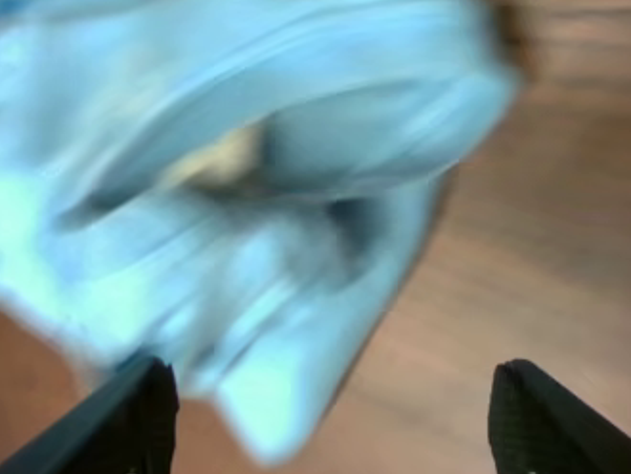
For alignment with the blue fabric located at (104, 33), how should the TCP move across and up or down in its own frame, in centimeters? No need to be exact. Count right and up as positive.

(-7, 3)

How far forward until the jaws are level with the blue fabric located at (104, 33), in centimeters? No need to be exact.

11

